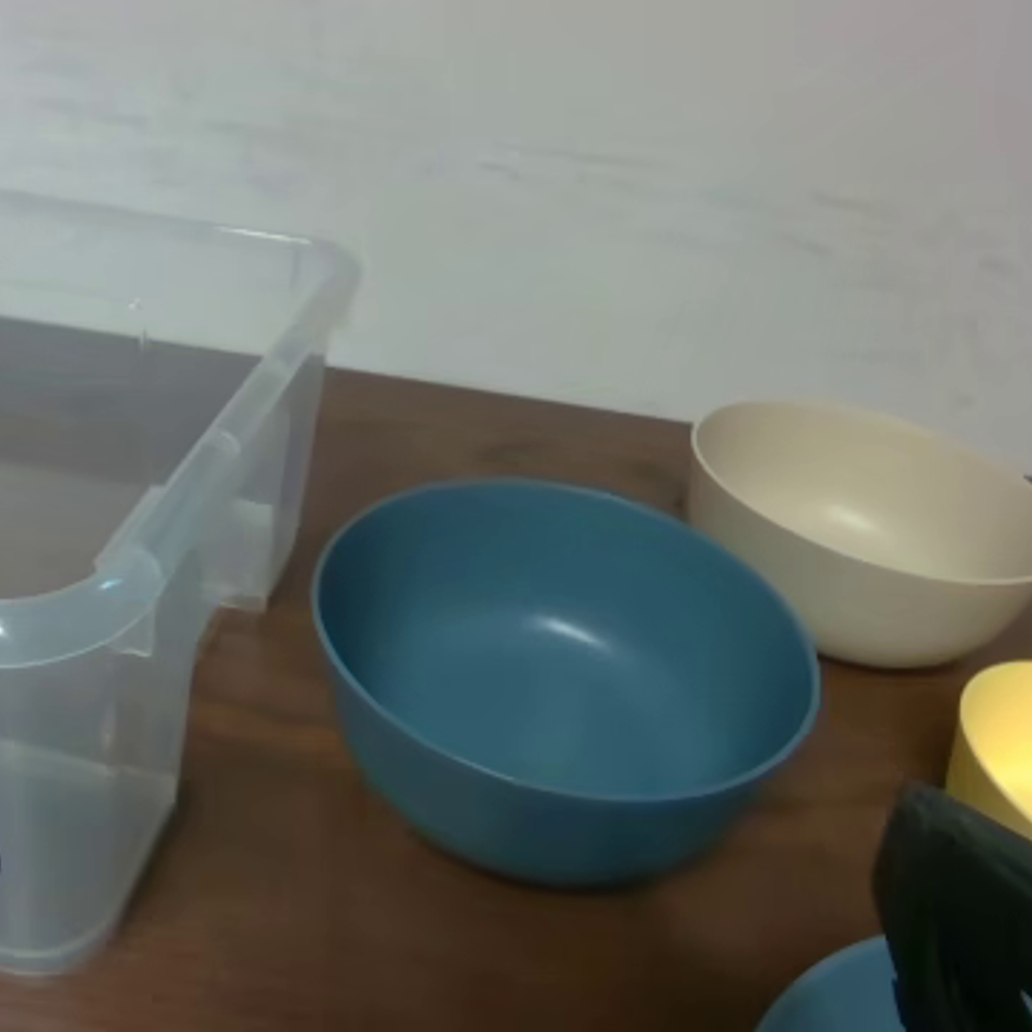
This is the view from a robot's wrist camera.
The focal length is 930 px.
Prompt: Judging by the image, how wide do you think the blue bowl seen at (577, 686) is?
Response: About 161 millimetres across.

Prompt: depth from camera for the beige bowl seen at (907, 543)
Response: It's roughly 479 millimetres from the lens.

